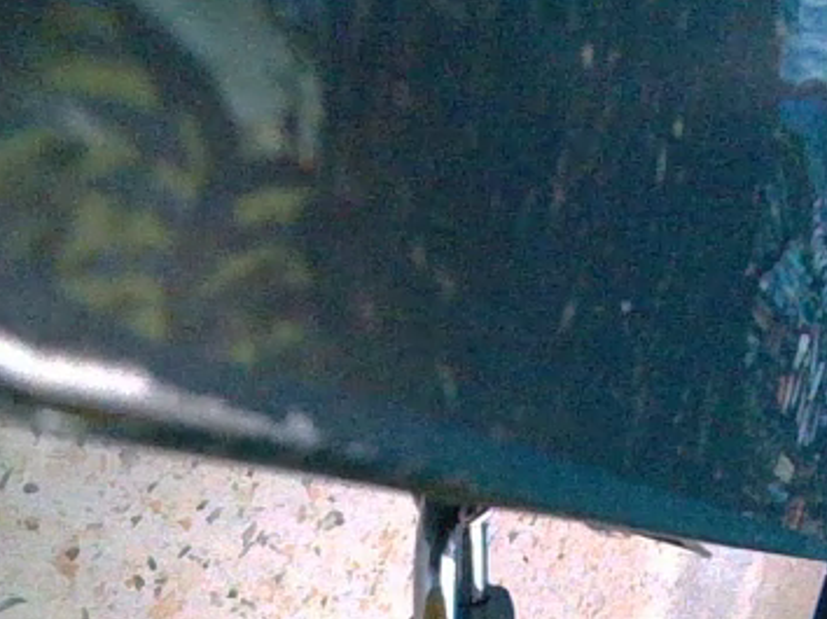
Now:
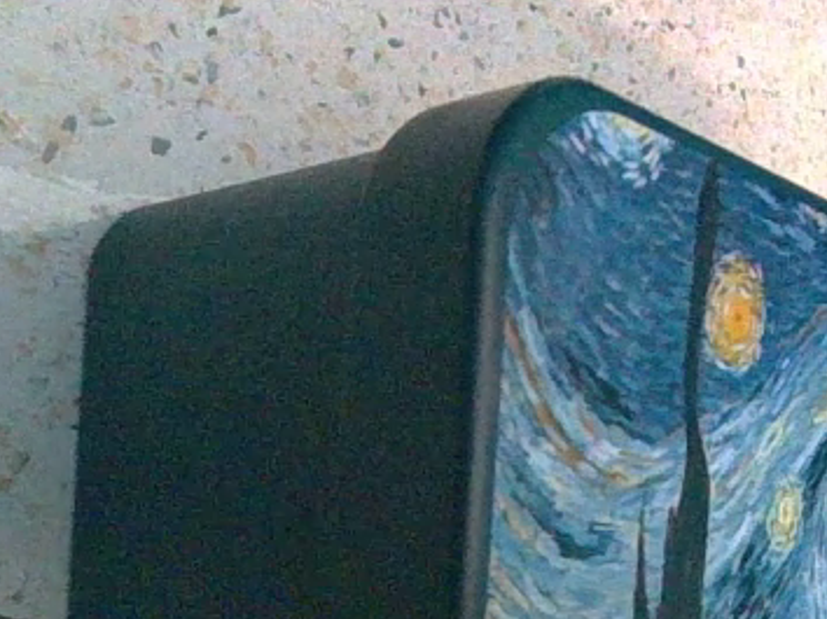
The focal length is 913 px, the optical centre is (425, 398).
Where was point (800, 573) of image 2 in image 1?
out of view
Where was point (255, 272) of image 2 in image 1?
out of view
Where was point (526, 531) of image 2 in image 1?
out of view
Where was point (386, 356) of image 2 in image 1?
out of view
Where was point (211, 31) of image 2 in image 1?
out of view
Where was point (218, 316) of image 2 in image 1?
out of view
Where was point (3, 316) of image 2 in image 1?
out of view
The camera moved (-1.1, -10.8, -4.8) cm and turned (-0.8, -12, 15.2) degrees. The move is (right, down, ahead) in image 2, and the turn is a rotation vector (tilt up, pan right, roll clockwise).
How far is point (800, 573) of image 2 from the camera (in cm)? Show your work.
Match in image 1: out of view, so can't triangulate
Depth ≈ 11.0 cm
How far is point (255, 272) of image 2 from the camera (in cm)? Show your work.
Match in image 1: out of view, so can't triangulate
Depth ≈ 9.3 cm
